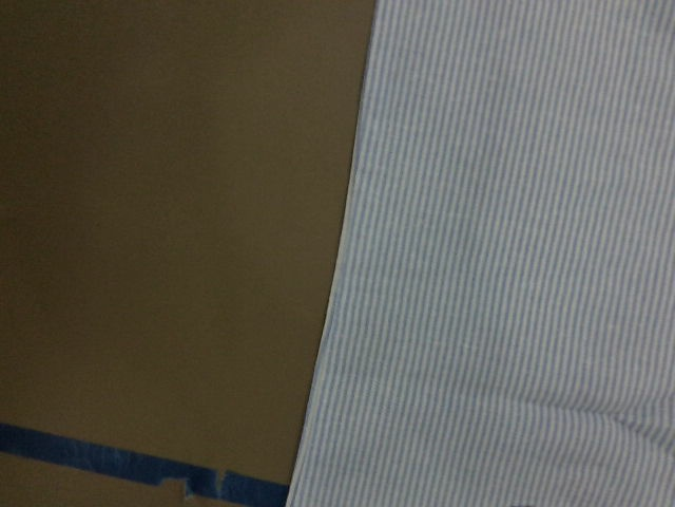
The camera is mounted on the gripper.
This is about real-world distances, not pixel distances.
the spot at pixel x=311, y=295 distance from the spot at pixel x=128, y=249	2.4 in
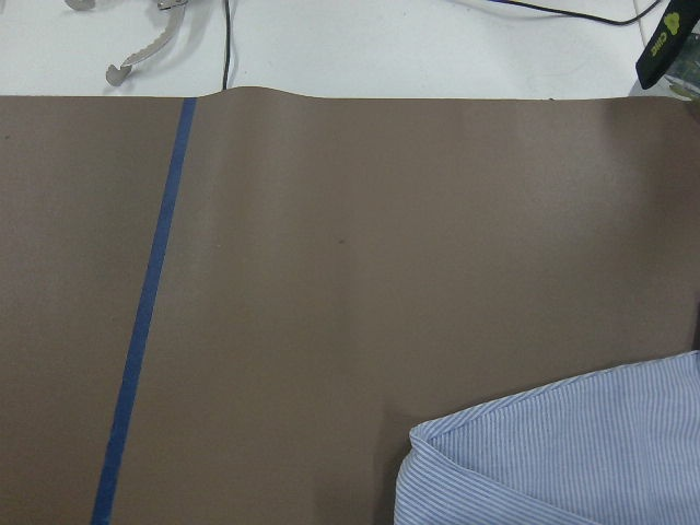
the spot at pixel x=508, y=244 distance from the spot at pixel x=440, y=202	2.0 in
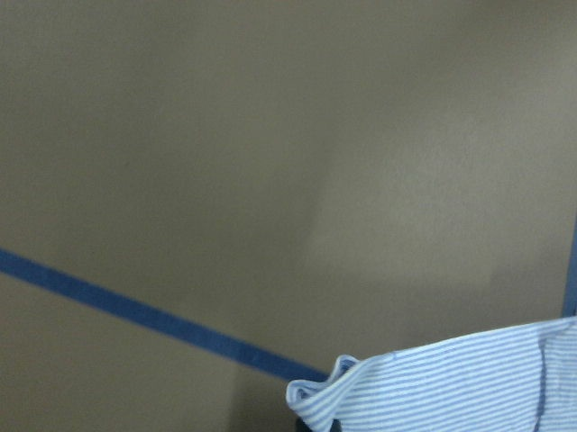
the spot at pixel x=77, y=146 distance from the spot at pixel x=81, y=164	0.4 in
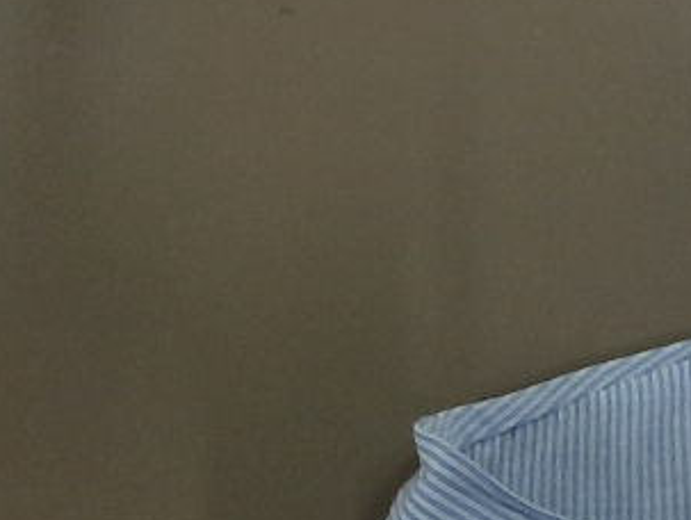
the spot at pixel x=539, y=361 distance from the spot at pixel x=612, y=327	0.8 in
